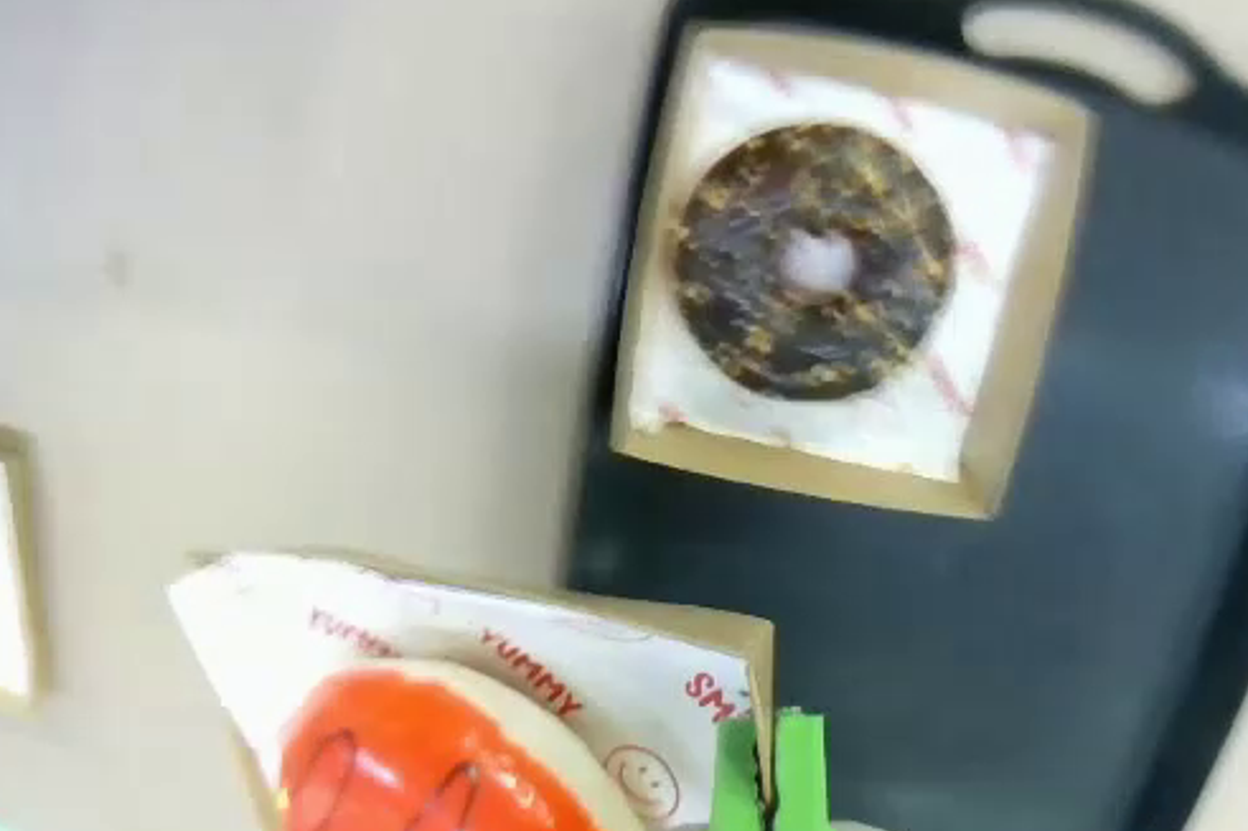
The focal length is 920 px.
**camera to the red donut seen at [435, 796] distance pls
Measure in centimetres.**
14.1 centimetres

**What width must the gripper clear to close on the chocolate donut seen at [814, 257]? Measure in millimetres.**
88 millimetres

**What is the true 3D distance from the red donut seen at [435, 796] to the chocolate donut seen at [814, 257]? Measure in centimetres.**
20.4 centimetres

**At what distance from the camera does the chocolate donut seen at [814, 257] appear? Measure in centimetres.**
28.2 centimetres

